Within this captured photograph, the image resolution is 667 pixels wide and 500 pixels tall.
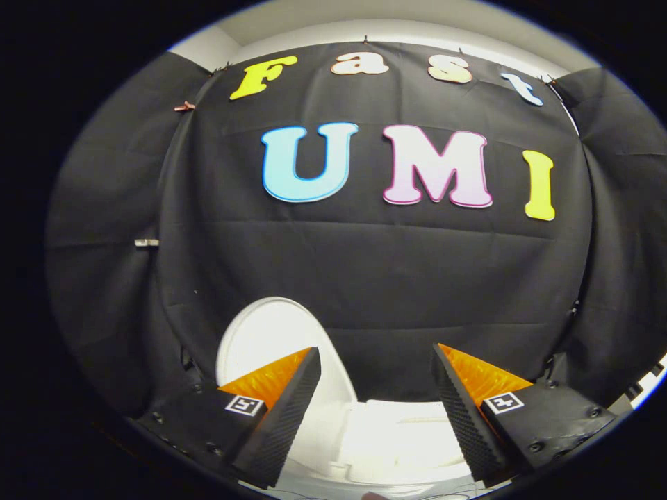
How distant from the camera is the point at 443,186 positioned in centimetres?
63.7

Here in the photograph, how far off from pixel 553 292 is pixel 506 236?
14.93 inches

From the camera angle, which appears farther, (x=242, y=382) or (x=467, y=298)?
(x=467, y=298)

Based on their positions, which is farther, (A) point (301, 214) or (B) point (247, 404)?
(A) point (301, 214)

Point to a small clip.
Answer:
(184, 107)

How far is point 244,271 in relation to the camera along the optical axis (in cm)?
74.6

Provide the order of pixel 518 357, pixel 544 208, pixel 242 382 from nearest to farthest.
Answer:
pixel 242 382 < pixel 544 208 < pixel 518 357

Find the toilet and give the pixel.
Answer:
[386,444]

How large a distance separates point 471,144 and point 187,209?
109.2cm

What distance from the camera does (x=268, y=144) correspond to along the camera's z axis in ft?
2.313

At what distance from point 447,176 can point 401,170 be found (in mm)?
150

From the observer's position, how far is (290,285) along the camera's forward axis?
0.727 m

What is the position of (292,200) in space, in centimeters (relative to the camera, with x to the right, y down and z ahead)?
(-13.3, -18.0, 70.5)

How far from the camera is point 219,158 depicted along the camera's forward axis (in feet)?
2.427

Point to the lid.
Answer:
[267,333]

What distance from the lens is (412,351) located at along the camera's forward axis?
0.688 m

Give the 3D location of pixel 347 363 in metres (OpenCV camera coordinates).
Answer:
(0.031, 0.465, 0.723)

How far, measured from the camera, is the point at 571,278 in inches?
21.73

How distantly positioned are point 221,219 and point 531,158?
118.7 cm

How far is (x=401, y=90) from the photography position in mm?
625
